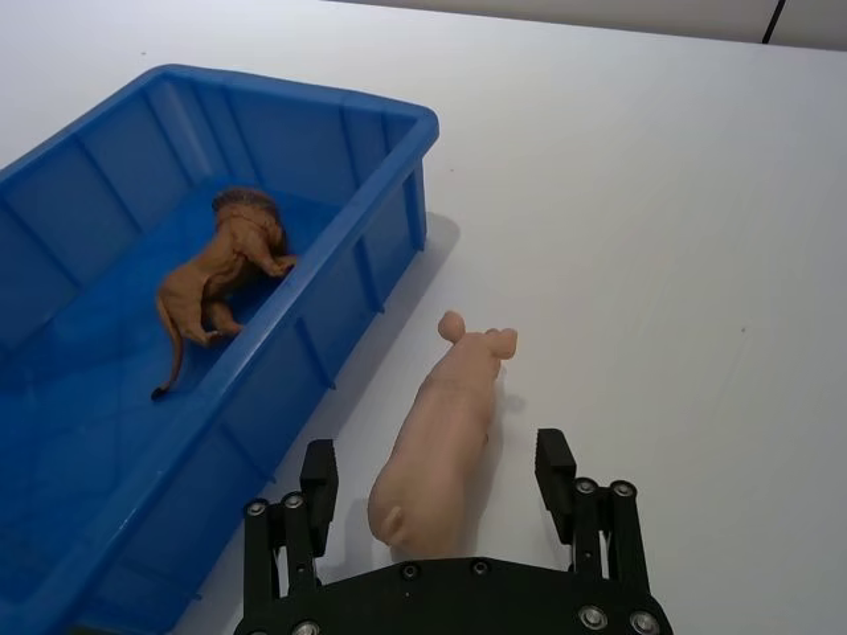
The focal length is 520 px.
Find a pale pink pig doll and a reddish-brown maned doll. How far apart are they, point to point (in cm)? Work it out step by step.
Pale pink pig doll: pixel (442, 431), depth ≈ 17.1 cm
Reddish-brown maned doll: pixel (217, 270), depth ≈ 24.8 cm
Difference in the image plane ≈ 12.0 cm
Depth difference = 24.8 − 17.1 = 7.7 cm
Total distance = √(difference in the image plane² + depth difference²) = √(12.0² + 7.7²) = 14.3 cm
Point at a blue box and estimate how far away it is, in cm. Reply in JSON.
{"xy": [305, 99], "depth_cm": 26.3}
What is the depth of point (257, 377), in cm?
17.8
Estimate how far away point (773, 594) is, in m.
0.18
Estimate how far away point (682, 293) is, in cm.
25.8
